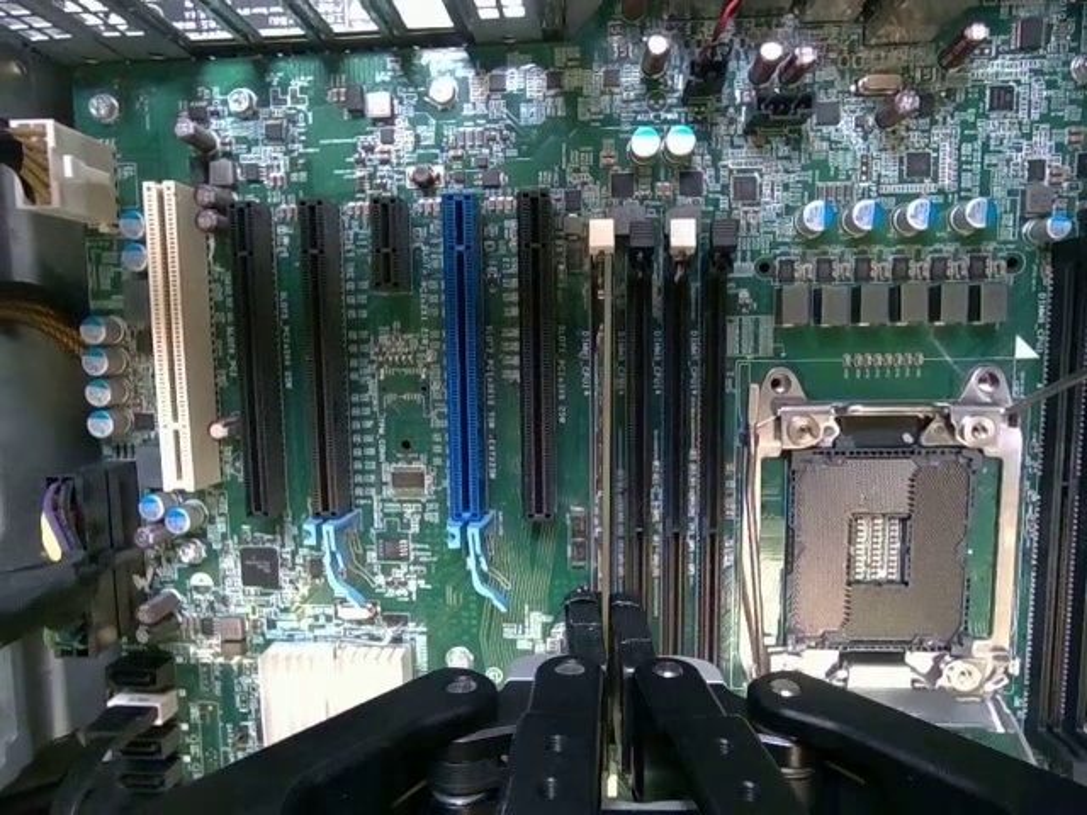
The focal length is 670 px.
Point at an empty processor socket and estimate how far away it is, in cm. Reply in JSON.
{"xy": [884, 544], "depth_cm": 18.8}
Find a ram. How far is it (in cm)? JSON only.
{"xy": [603, 410], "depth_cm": 18.5}
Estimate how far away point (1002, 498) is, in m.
0.184
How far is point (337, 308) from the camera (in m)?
0.192
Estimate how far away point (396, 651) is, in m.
0.197
